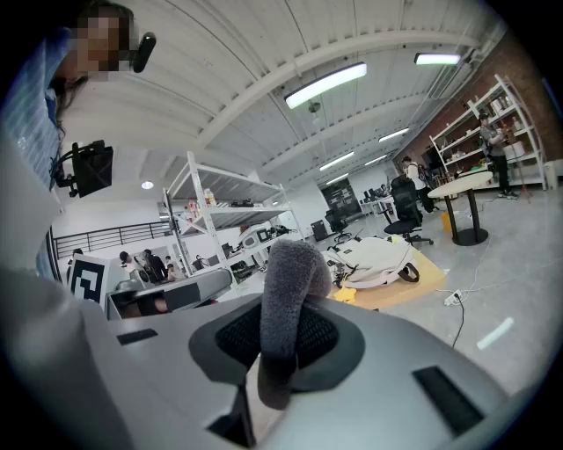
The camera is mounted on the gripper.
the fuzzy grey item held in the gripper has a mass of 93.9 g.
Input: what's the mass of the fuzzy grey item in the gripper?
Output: its mass is 93.9 g.
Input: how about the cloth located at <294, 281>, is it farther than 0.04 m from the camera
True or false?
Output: true
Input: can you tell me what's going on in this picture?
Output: it's a wide fisheye view of a bright workshop or office with a gripper holding a fuzzy grey cloth-like item up front, and shelves, chairs, tables and a few people in the background.
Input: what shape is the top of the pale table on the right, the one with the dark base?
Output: its top looks rounded.
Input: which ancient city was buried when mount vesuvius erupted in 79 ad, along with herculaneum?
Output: pompeii
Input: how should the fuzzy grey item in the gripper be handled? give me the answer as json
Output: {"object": "fuzzy grey item", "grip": "gentle but firm pinch", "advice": "it looks soft and floppy, so move it slowly and keep the loose end from snagging"}
